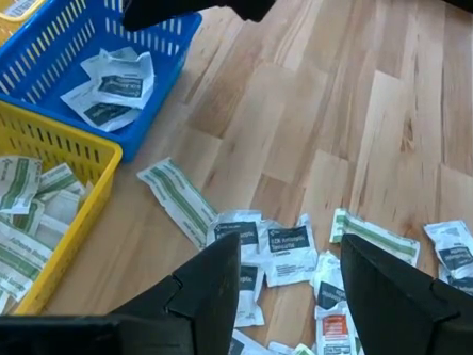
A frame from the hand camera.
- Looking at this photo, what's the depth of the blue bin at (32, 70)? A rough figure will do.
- 27 centimetres, roughly.
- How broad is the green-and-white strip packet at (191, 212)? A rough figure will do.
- Around 3 centimetres, I'd say.
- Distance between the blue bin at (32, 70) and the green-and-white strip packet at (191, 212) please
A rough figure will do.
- About 17 centimetres apart.
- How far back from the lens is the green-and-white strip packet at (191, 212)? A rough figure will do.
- Estimated at 28 centimetres.
